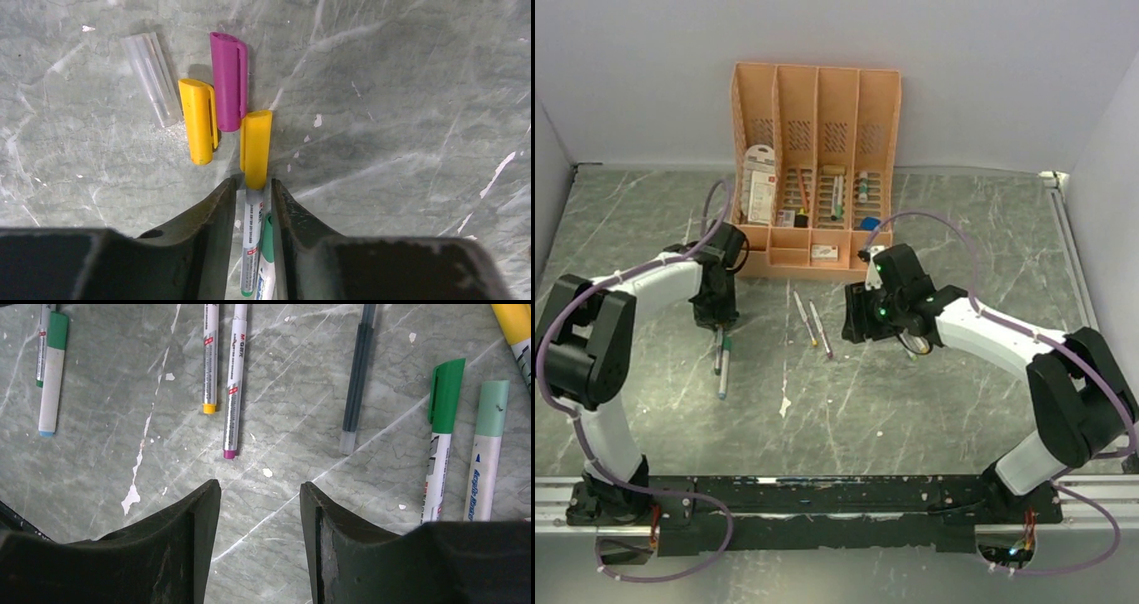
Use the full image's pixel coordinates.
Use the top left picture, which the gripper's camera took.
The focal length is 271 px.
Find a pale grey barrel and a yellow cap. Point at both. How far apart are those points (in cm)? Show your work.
Pale grey barrel: pixel (252, 237), depth ≈ 16.0 cm
Yellow cap: pixel (256, 148), depth ≈ 12.9 cm
Gap in the image plane ≈ 5.3 cm
Depth gap = 16.0 - 12.9 = 3.1 cm
Straight-line distance = sqrt(gap in the image plane^2 + depth gap^2) = sqrt(5.3^2 + 3.1^2) = 6.1 cm
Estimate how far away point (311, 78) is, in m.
0.120
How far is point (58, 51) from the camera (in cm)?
11.9
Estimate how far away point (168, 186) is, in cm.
15.6
